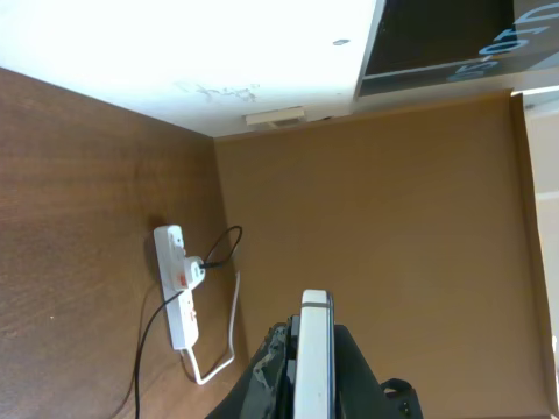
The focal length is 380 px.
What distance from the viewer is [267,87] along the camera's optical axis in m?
0.558

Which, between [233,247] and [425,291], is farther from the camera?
[233,247]

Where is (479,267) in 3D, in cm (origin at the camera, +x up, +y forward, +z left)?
(-14.6, 91.1, -50.6)

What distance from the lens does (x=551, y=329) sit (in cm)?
85.7

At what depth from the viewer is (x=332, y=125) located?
37.89 inches

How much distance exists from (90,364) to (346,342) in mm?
454

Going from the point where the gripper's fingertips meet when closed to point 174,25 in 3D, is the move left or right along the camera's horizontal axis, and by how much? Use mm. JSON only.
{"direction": "left", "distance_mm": 98}

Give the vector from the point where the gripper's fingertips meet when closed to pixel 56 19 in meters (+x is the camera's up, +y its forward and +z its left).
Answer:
(0.180, 0.210, 0.178)

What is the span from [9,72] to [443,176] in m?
0.853

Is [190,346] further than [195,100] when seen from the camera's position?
Yes

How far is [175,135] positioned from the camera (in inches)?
30.46

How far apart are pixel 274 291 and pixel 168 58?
732 mm

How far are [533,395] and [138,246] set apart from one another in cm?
101.2

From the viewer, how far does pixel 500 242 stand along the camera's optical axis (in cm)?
89.8

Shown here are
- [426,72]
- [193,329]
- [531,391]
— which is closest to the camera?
[193,329]

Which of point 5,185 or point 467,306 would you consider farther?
point 467,306

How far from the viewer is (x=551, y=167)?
6.675 feet

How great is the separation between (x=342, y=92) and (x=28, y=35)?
464mm

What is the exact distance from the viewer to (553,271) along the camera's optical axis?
2383 millimetres

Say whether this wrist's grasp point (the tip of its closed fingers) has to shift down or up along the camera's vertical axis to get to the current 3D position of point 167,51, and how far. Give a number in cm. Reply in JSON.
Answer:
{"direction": "up", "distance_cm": 19.0}

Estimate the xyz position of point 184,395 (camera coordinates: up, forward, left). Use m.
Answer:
(-0.314, 0.653, 0.159)

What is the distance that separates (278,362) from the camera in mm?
71

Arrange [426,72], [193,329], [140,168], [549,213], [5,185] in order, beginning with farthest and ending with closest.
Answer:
[549,213], [426,72], [193,329], [140,168], [5,185]

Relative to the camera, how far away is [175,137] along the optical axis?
77.2 cm

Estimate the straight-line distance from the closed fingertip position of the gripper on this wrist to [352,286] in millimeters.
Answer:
917

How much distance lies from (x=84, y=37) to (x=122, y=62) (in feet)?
0.195

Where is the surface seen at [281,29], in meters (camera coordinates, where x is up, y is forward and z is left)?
(0.173, 0.364, -0.002)
